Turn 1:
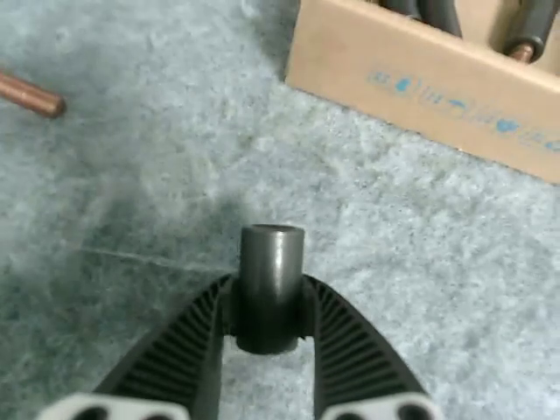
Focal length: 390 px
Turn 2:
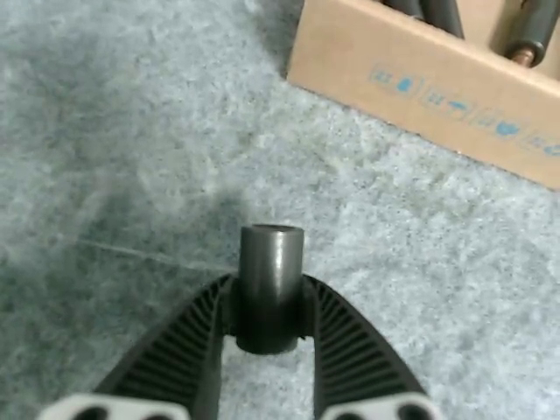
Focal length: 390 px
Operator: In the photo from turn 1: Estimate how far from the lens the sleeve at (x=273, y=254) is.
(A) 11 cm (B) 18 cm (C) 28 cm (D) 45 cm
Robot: (A) 11 cm
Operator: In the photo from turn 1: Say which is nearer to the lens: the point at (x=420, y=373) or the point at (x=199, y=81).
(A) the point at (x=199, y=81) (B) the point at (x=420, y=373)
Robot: (B) the point at (x=420, y=373)
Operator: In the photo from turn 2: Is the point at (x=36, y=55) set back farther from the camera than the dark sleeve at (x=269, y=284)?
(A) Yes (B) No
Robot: (A) Yes
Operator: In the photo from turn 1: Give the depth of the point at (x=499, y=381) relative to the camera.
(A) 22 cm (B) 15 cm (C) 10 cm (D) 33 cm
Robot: (B) 15 cm
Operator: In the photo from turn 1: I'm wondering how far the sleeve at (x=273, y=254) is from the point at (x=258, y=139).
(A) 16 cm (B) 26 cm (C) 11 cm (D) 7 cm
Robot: (D) 7 cm
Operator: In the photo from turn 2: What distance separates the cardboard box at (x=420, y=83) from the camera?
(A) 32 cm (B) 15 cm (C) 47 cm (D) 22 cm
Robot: (B) 15 cm
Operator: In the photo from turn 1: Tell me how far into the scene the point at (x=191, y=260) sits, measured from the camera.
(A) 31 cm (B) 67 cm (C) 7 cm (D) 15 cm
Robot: (D) 15 cm
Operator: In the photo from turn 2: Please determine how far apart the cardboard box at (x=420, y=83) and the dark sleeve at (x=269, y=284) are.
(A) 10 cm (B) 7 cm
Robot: (A) 10 cm
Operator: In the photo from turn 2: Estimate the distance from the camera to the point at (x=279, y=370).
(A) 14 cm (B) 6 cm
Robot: (A) 14 cm
